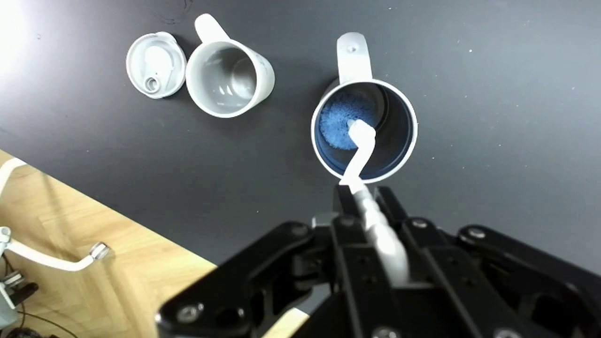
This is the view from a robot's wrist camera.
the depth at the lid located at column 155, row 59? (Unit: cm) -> 50.0
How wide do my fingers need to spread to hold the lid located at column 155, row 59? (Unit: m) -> 0.089
